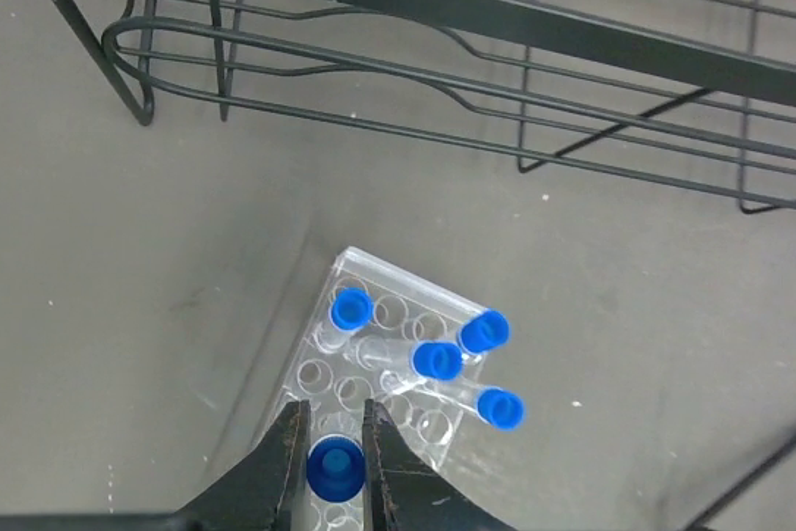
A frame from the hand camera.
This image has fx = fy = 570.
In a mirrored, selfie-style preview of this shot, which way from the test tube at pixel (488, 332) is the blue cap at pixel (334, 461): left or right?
right
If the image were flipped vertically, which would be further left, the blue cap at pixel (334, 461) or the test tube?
the blue cap
